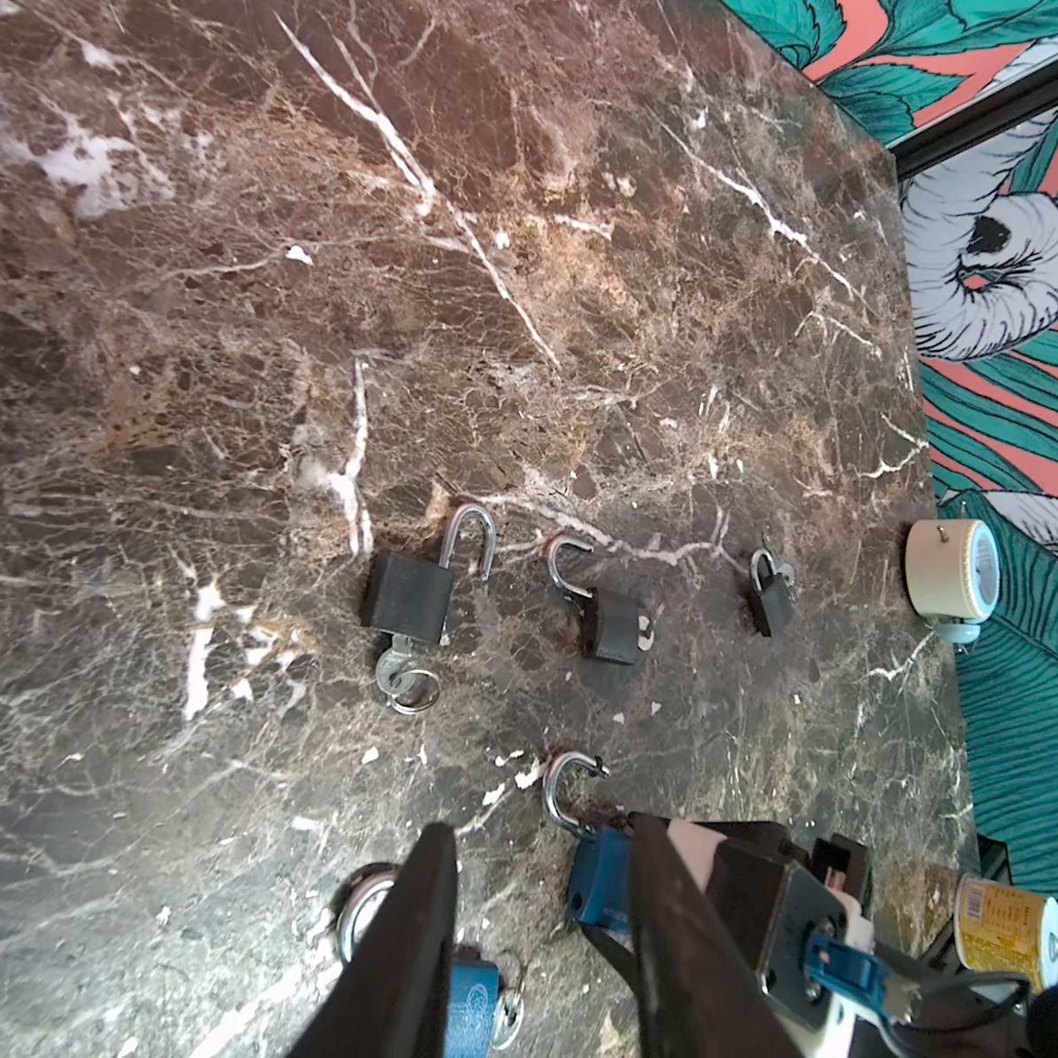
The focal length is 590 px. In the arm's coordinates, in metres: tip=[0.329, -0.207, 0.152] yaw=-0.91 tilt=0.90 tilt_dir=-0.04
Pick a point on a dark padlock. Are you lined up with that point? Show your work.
Dark padlock: at (772, 589)
Spot straight below the gripper: (267, 735)
Error right in the image ≈ 0.303 m
Error up in the image ≈ 0.054 m
Image right, in the arm's axes = (cos(yaw), sin(yaw)) = (cos(-0.91), sin(-0.91)) = (0.614, -0.790)
Image up, in the arm's axes = (-sin(yaw), cos(yaw)) = (0.790, 0.614)
Move = error right × image right + error up × image up = 0.303 × (0.614, -0.790) + 0.054 × (0.790, 0.614) = (0.229, -0.206) m
Target = tip + move = (0.329, -0.207) + (0.229, -0.206) = (0.558, -0.413) m
Length of the move = √(0.229² + (-0.206)²) = 0.308 m
Lined up (within 0.02 m)? 0.308 ≥ 0.02, so no
